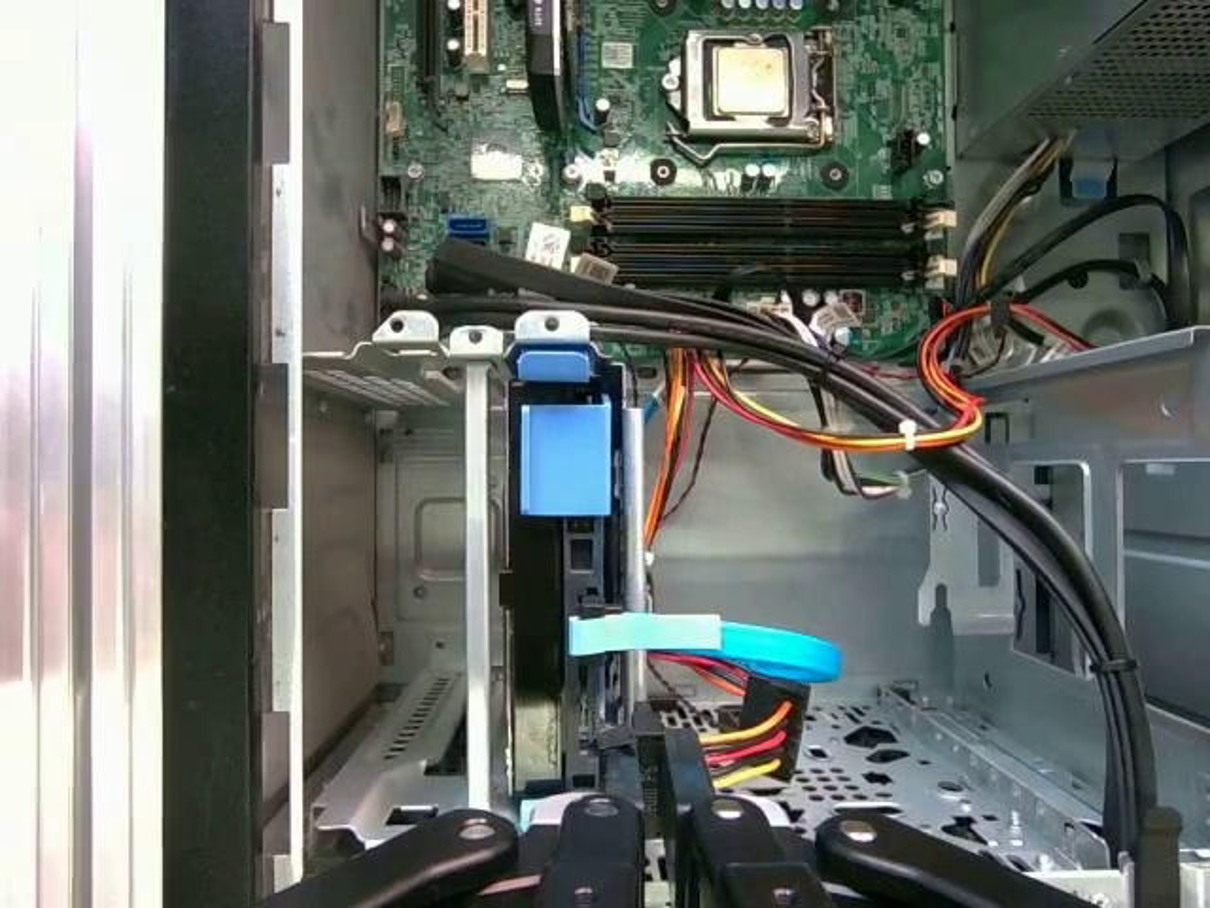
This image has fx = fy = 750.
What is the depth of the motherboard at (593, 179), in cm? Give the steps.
True size ≈ 24.1 cm
Endpoints: (380, 179), (946, 179)
Size in pixels = 946 - 380 = 566 px
Depth = focal length · true size / size in pixels = 750 · 24.1 / 566 = 31.9 cm
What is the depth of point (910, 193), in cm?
32.2
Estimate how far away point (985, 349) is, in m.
0.321
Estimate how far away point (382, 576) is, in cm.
32.3
